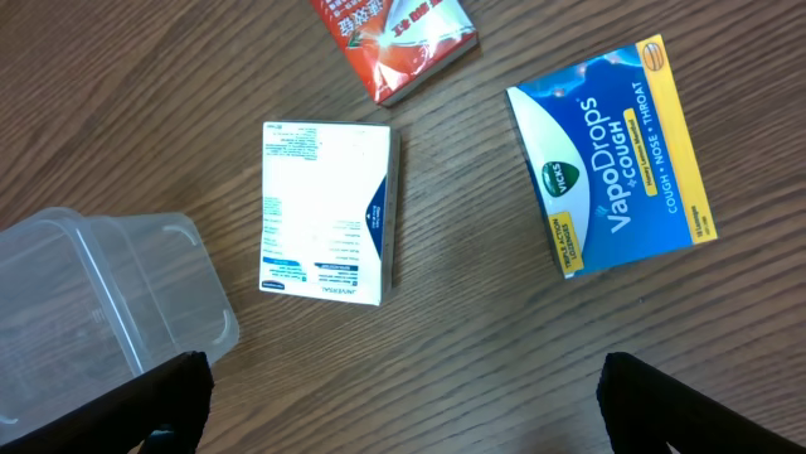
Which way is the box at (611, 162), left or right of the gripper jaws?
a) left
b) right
b) right
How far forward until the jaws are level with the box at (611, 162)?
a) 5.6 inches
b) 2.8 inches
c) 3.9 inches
a) 5.6 inches
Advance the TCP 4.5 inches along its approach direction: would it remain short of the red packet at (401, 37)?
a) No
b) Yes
b) Yes
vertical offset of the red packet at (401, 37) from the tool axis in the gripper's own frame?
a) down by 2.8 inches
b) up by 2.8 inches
b) up by 2.8 inches
